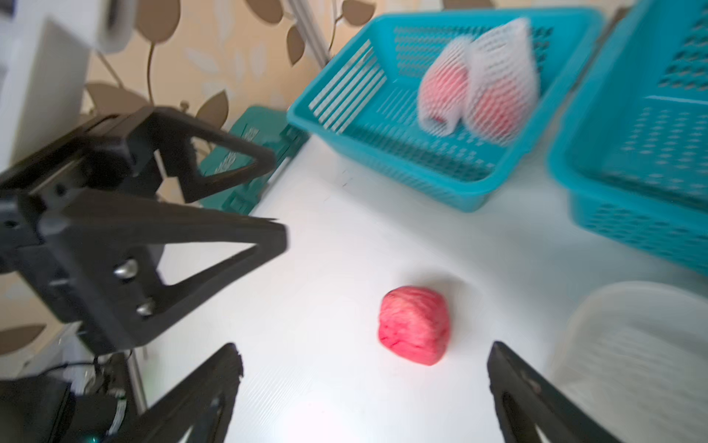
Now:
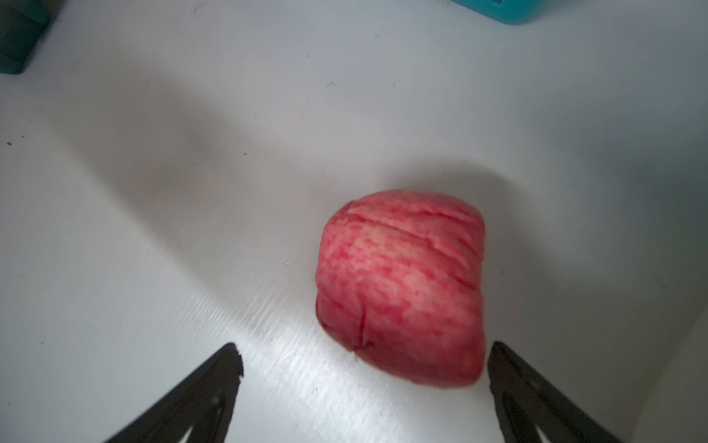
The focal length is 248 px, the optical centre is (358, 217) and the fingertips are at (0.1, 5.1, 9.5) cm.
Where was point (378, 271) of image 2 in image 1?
[400, 312]
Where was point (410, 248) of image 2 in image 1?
[410, 304]
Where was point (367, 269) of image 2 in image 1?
[397, 311]
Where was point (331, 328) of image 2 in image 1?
[382, 337]
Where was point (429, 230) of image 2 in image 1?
[416, 299]
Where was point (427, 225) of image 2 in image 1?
[416, 297]
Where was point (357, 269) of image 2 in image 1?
[394, 312]
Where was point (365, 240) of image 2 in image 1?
[396, 302]
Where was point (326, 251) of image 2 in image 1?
[383, 306]
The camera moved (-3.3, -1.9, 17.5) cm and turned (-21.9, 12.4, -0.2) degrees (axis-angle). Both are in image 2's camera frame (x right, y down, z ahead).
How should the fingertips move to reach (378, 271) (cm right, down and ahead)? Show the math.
Match in image 1: (400, 312)
Lens distortion: small, but non-square pixels can throw off triangulation
Estimated depth ~ 9.4 cm
Right of the camera ~ 0.8 cm
Down from the camera ~ 1.9 cm
Offset = (right, down, depth) - fingertips = (0.8, 1.9, 9.4) - (0.1, 5.1, 9.5) = (0.7, -3.2, -0.1) cm
Would closing now pinch that exact spot? no
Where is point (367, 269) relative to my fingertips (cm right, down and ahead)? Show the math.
Match in image 1: (397, 311)
Lens distortion: small, but non-square pixels can throw off triangulation
Estimated depth ~ 9.6 cm
Right of the camera = (x - centre x) * depth / focal length = (367 - 358) * 9.6 / 248 = 0.3 cm
Down from the camera = (y - centre y) * depth / focal length = (269 - 217) * 9.6 / 248 = 2.0 cm
Offset = (right, down, depth) - fingertips = (0.3, 2.0, 9.6) - (0.1, 5.1, 9.5) = (0.2, -3.1, 0.1) cm
Would closing now pinch that exact spot? no
